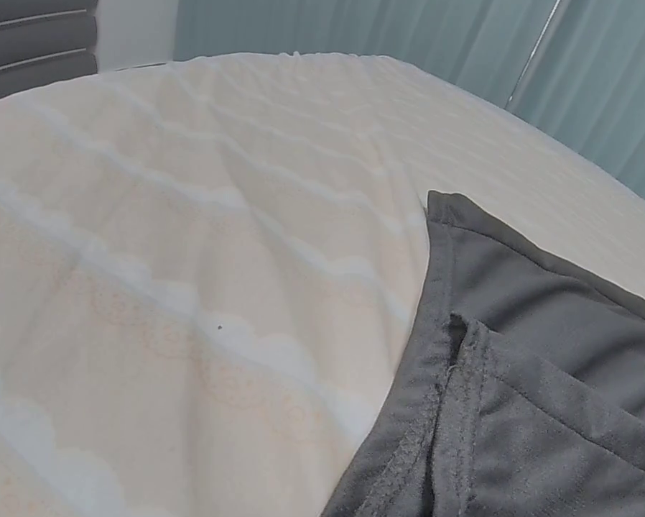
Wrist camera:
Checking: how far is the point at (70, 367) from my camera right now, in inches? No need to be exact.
approx. 4 inches

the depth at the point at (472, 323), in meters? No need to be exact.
approx. 0.16 meters

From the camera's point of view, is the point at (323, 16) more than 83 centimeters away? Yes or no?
yes

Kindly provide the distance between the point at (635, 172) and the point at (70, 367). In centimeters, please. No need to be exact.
approx. 180 centimeters

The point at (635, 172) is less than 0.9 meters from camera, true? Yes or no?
no

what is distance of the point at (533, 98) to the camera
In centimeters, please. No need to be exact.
approx. 134 centimeters

